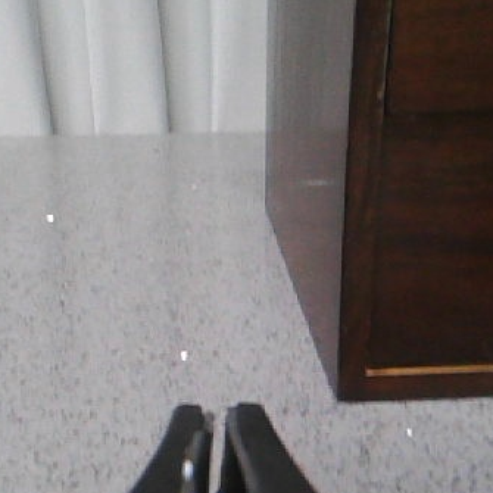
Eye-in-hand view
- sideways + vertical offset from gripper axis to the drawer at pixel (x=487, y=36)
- 9.4 cm to the right and 5.3 cm up in the end effector's frame.
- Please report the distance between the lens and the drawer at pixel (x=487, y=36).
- Close to 24.8 cm.
